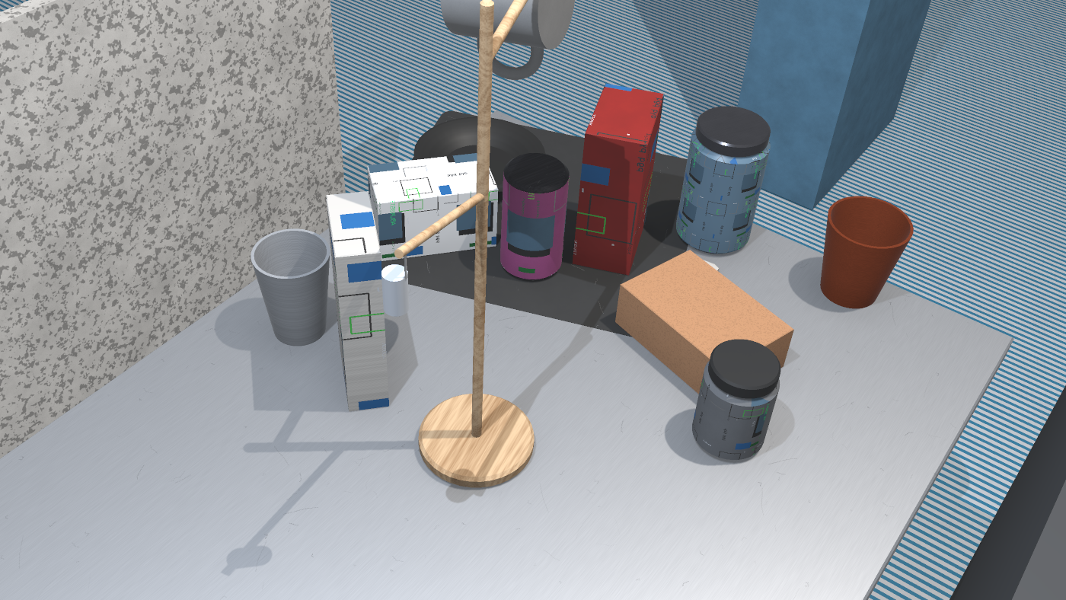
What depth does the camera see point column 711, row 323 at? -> 1060 mm
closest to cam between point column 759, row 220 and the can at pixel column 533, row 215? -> the can at pixel column 533, row 215
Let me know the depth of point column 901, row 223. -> 1139 mm
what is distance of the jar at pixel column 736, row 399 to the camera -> 950 mm
